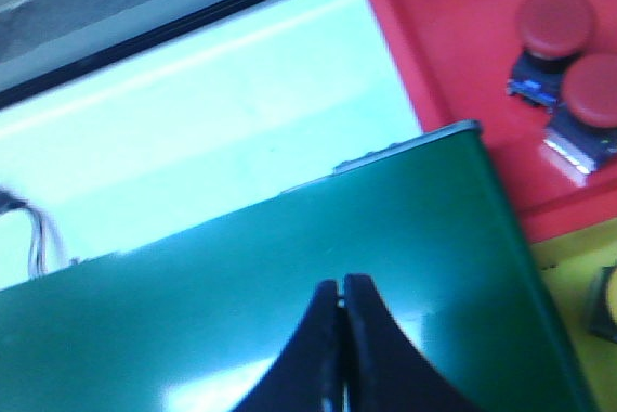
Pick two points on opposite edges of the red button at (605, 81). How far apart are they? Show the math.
True span: about 3.5 cm
Endpoints: (605, 54), (605, 127)
Span in the image = 127 - 54 = 73 px
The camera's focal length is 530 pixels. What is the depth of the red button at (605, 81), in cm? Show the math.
Depth = focal length * true span / span in the image = 530 * 3.5 / 73 = 25.4 cm
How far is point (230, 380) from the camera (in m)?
0.260
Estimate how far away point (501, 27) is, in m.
0.355
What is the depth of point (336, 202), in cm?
27.4
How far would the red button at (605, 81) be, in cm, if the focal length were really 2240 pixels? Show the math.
Depth = focal length * true span / span in the image = 2240 * 3.5 / 73 = 107.4 cm
